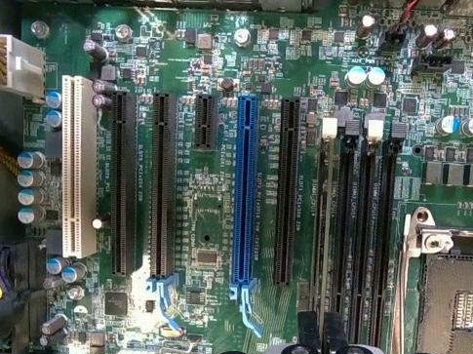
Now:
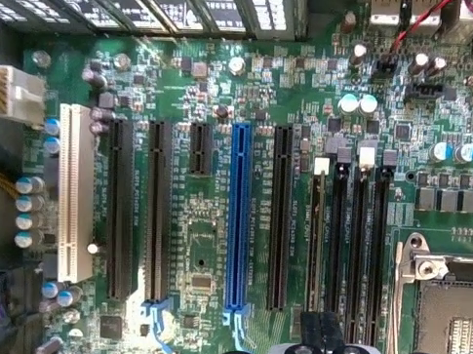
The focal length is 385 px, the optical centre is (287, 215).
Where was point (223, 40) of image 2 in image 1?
[228, 11]
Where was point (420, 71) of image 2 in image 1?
[428, 43]
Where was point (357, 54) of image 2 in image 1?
[365, 24]
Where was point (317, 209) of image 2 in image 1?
[324, 183]
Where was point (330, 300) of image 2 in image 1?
[336, 275]
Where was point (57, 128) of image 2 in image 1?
[58, 101]
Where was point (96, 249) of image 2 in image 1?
[100, 224]
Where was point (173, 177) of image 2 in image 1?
[177, 151]
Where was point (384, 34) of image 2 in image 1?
[392, 5]
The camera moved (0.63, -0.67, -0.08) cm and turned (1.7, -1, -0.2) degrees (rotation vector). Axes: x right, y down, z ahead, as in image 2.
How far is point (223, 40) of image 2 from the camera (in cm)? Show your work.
In image 1: (228, 11)
Lens distortion: small
With the camera's turn undone = (228, 11) rotated by (-1.7, 1, 0.2) degrees = (236, 26)
Parallax in y = 26 − 40 = -14 px
Pixels from centre = 26 − 215 = -189 px
Depth = (focal length × move down − pixels from centre × move ahead) ÷ parallax = (385 × (-0.67) − (-189) × (-0.08)) ÷ (-14) = (-257.95 − 15.12) ÷ (-14) = -273.07 ÷ (-14) = 19.5 cm
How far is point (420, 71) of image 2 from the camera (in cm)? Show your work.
In image 1: (428, 43)
Lens distortion: small
With the camera's turn undone = (428, 43) rotated by (-1.7, 1, 0.2) degrees = (434, 56)
Parallax in y = 56 − 71 = -15 px
Pixels from centre = 56 − 215 = -159 px
Depth = (focal length × move down − pixels from centre × move ahead) ÷ parallax = (385 × (-0.67) − (-159) × (-0.08)) ÷ (-15) = (-257.95 − 12.72) ÷ (-15) = -270.67 ÷ (-15) = 18.0 cm
